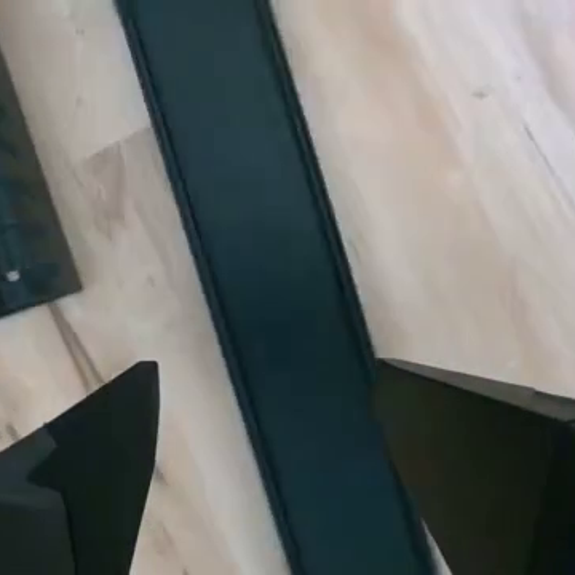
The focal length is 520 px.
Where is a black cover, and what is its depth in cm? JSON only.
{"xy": [248, 184], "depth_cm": 18.6}
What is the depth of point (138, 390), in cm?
8.8
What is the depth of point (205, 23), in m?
0.183
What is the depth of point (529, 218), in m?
0.178
